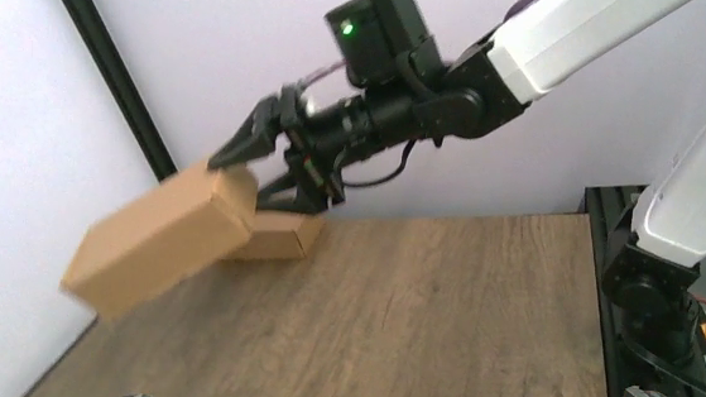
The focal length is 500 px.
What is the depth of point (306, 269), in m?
0.74
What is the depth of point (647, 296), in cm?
42.1
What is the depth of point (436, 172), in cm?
80.2
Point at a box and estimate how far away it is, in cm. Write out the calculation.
Pixel: (195, 219)
Edge pixels: (69, 291), (255, 183)
Span in pixels = sqrt((255 - 69)**2 + (291 - 183)**2) = 215 px
Physical span ~ 18.8 cm
Distance from the camera = focal length * physical span / span in pixels = 500 * 18.8 / 215 = 43.7 cm
